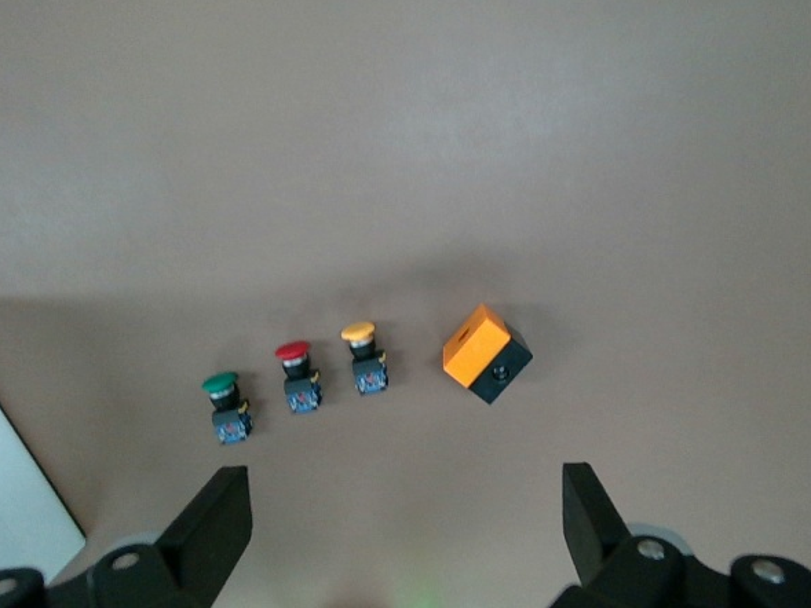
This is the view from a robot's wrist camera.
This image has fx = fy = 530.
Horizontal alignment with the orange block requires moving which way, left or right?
right

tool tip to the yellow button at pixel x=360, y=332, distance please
43.9 cm

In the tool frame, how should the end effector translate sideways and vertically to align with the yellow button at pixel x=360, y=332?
7.5 cm left and 4.8 cm down

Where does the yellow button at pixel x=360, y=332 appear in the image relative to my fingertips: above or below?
above

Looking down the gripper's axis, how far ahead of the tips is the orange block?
38.1 cm

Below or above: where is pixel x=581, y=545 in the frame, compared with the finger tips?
below

